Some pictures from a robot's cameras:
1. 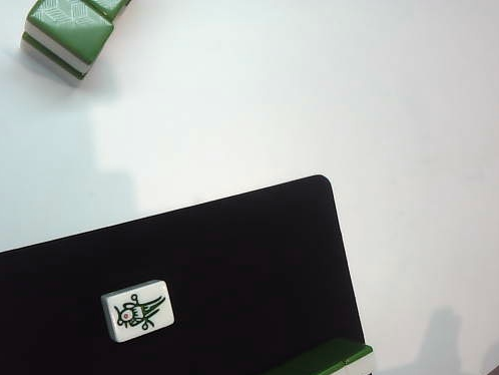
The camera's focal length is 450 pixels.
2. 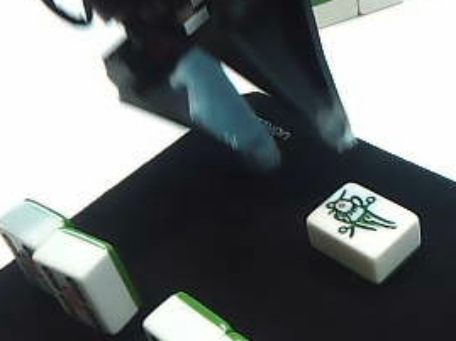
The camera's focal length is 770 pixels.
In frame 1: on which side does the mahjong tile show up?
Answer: Left
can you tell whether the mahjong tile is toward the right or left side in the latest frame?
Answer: Right
